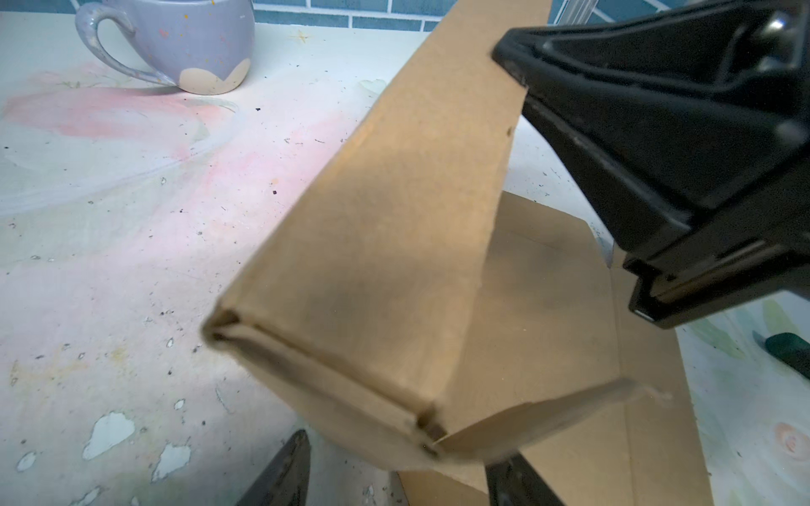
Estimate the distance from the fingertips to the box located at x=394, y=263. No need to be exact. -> The fingertips are 0.06 m from the box located at x=394, y=263.
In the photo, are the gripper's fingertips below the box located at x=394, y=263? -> Yes.
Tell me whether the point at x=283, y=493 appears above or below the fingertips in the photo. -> In the photo, the point at x=283, y=493 is below the fingertips.
